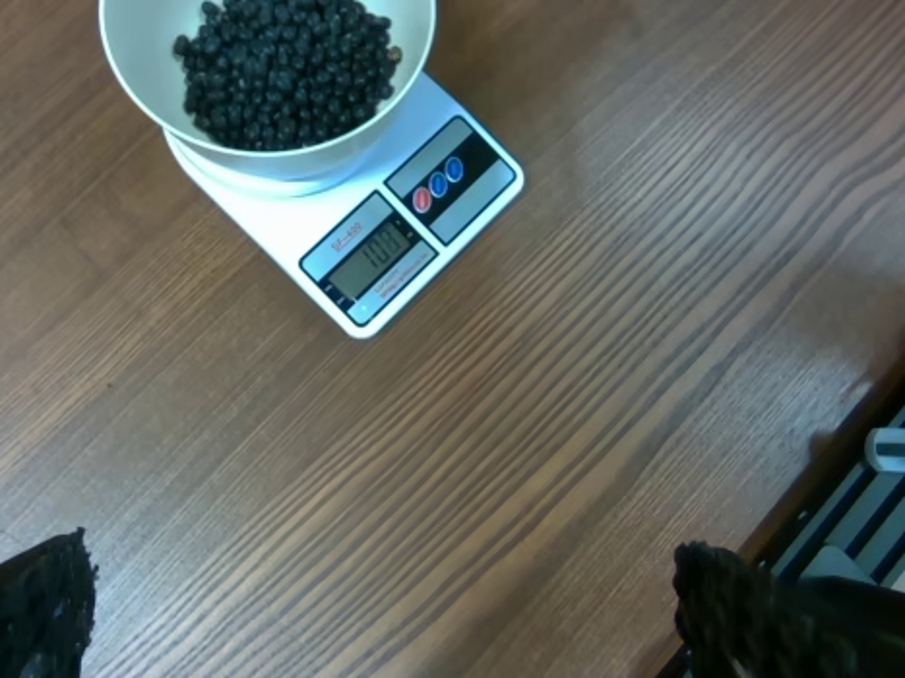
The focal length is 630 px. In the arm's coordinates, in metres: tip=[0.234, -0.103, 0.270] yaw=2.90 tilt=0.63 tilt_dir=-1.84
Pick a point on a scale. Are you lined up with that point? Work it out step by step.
Scale: at (365, 233)
Spot straight below the gripper: (387, 490)
Offset right in the picture ≈ -0.016 m
Offset up in the picture ≈ 0.152 m
Picture right, in the arm's axes = (cos(yaw), sin(yaw)) = (cos(2.90), sin(2.90)) = (-0.971, 0.239)
Picture up, in the arm's axes = (-sin(yaw), cos(yaw)) = (-0.239, -0.971)
Move = offset right * picture right + offset up * picture up = -0.016 * (-0.971, 0.239) + 0.152 * (-0.239, -0.971) = (-0.021, -0.151) m
New position = tip + move = (0.234, -0.103) + (-0.021, -0.151) = (0.213, -0.254) m
Distance to move = sqrt((-0.021)^2 + (-0.151)^2) = 0.152 m
Lined up (within 0.02 m)? 0.152 >= 0.02, so no
